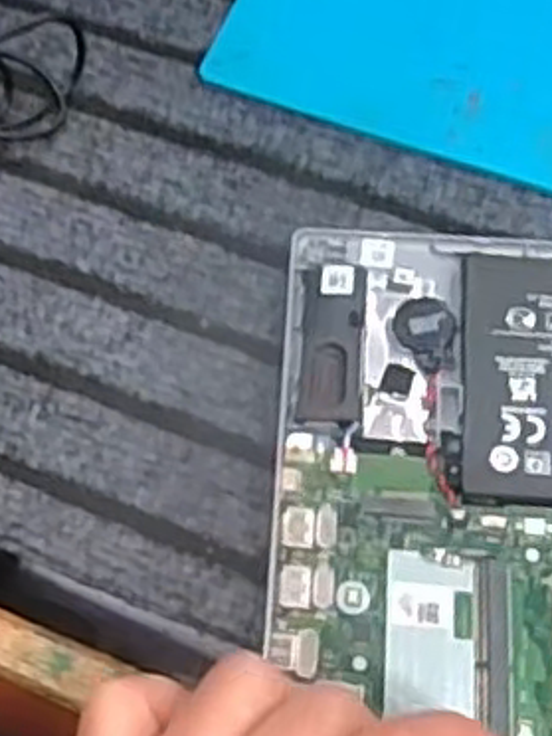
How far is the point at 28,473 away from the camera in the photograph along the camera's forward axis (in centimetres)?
36.5

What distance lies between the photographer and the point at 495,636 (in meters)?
0.335

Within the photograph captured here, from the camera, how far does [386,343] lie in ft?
1.223

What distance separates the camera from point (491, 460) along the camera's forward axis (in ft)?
1.160

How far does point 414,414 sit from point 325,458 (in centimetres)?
3.2

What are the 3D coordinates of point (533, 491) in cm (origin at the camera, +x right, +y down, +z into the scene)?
(7.7, 3.7, 35.1)

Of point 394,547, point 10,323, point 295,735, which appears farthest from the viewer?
point 10,323

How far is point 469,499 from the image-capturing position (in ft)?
1.150

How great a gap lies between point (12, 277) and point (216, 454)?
97mm

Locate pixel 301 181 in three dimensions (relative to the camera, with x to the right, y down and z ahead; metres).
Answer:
(0.009, -0.067, 0.415)

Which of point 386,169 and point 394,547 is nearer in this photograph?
point 394,547

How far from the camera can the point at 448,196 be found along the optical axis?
41.3 centimetres

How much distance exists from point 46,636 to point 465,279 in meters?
0.176

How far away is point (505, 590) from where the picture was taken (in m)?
0.341

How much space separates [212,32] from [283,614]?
22.9cm

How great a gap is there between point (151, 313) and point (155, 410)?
3.6cm

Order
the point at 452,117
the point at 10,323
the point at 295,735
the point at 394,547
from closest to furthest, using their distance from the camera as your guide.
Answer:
1. the point at 295,735
2. the point at 394,547
3. the point at 10,323
4. the point at 452,117

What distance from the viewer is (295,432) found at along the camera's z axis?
0.359 meters

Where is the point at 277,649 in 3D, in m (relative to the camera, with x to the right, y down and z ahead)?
(0.000, 0.080, 0.328)

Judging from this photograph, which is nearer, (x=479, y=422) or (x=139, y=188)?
(x=479, y=422)

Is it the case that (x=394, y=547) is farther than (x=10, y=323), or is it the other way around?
(x=10, y=323)

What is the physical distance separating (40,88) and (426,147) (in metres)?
0.144

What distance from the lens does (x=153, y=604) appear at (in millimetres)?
349
